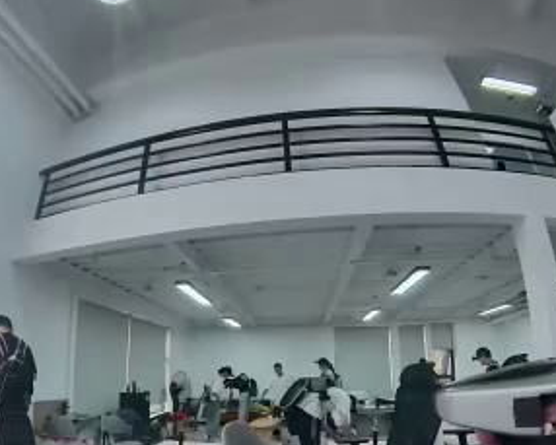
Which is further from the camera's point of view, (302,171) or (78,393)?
(78,393)

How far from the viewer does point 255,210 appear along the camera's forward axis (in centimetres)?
249.4

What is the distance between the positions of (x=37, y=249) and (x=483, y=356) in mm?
7462

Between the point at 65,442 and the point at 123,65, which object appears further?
the point at 123,65

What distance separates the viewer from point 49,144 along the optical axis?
3.58 metres

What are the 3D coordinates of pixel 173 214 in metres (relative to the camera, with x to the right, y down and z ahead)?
(-0.917, -0.096, 2.583)

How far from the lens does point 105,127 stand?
12.086 feet

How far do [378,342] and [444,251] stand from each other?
117.84 inches

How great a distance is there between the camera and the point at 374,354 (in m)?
5.47

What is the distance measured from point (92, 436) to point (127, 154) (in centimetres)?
352.6

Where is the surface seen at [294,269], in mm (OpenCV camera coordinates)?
(235, 636, 4070)

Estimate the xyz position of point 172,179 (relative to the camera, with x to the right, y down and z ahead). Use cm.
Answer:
(-108.9, -48.2, 306.0)

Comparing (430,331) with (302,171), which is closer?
(302,171)

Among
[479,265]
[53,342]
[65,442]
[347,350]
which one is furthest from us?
[347,350]

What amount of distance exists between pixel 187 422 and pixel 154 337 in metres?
2.00

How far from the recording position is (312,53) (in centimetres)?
362.7

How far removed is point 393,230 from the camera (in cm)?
302.5

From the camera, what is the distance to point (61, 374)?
9.521ft

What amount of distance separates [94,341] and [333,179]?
13.520 ft

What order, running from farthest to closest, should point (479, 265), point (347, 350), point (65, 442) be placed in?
point (347, 350), point (479, 265), point (65, 442)

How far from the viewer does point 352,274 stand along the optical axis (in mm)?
4200

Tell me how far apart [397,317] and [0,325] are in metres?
6.35

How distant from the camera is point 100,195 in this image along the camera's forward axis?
3150 mm
